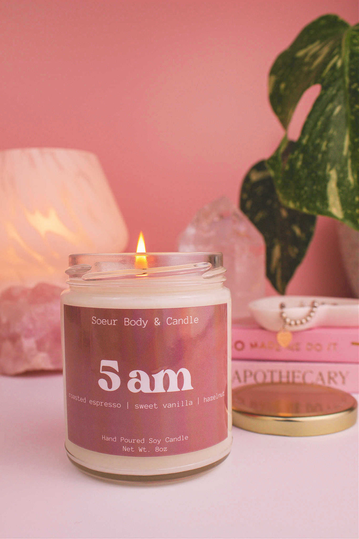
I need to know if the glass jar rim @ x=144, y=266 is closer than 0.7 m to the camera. yes
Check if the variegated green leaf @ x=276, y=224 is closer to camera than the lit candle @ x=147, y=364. no
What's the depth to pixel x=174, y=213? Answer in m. 0.607
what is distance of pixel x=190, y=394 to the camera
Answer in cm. 28.8
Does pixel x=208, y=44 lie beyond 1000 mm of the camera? no
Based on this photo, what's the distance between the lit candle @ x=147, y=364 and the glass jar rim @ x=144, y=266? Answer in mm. 40
